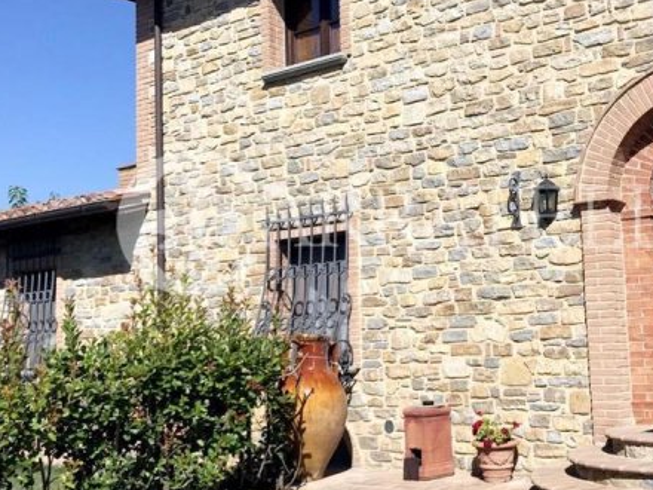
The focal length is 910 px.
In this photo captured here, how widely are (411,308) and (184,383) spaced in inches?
98.5

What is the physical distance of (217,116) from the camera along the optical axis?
10.9 m

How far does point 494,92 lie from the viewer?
8.22 metres

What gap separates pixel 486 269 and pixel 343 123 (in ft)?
7.72

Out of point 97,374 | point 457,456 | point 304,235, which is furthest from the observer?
point 304,235

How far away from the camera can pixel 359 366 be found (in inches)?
360

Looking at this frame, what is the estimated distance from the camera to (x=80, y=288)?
12.5 metres

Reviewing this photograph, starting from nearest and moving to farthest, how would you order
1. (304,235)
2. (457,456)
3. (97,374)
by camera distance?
1. (97,374)
2. (457,456)
3. (304,235)

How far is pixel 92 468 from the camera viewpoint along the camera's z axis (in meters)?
6.91

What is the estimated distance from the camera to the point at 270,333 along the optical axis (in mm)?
8637

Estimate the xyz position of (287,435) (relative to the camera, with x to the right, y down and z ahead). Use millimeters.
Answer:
(-346, 1714, 8239)

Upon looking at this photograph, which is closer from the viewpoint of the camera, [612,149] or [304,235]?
[612,149]

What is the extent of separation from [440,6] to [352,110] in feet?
4.62

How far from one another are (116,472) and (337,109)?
4.44m

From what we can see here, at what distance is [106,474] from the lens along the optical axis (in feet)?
22.3

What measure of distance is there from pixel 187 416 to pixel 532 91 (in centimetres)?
403

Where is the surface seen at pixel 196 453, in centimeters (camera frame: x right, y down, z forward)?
(-101, 163, 725)

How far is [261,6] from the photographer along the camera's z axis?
10430 millimetres

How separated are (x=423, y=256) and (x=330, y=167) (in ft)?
5.17

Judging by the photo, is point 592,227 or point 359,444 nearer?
point 592,227

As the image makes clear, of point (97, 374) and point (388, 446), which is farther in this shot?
point (388, 446)

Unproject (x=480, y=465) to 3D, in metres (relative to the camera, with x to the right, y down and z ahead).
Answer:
(1.33, 1.91, 7.77)

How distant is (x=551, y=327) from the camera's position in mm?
7702
